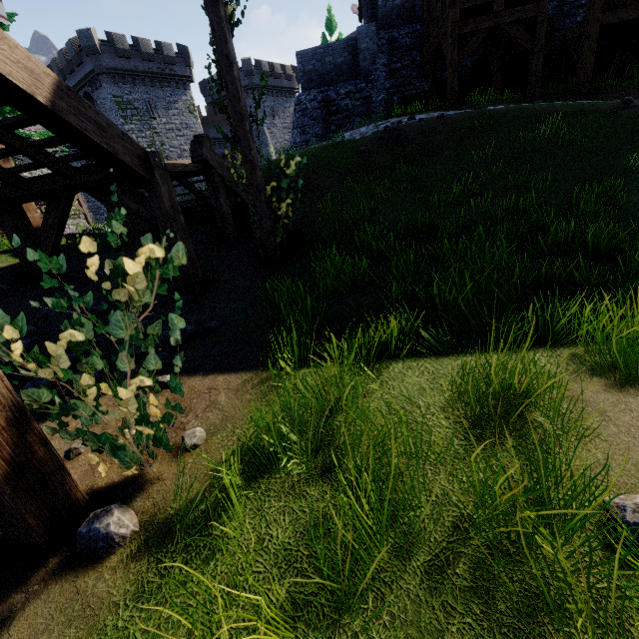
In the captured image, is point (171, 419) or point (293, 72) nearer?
point (171, 419)

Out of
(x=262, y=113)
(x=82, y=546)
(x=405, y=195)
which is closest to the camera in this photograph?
(x=82, y=546)

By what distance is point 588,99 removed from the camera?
11.5m

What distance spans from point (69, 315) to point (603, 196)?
10.9m

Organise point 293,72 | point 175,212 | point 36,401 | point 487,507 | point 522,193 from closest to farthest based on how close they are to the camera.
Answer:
1. point 487,507
2. point 36,401
3. point 175,212
4. point 522,193
5. point 293,72

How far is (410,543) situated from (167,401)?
175cm

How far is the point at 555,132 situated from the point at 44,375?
12199mm

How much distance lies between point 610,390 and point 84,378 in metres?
3.75

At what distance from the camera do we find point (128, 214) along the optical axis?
5.89 m

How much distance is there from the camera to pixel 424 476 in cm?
190

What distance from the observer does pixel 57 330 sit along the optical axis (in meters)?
5.04

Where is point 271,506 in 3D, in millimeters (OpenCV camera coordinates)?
(-307, 1187, 2025)

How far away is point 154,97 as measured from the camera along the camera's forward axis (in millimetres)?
35062

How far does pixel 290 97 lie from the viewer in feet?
165

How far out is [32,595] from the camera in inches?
69.9

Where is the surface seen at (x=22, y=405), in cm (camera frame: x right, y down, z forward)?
(-176, 51, 189)

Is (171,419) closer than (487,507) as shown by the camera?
No

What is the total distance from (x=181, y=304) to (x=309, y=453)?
1.34 m

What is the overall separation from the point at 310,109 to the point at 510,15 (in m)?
9.52

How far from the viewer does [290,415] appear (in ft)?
8.25

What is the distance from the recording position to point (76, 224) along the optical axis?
31.4 metres

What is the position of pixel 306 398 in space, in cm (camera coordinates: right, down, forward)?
(-11, 66, 268)
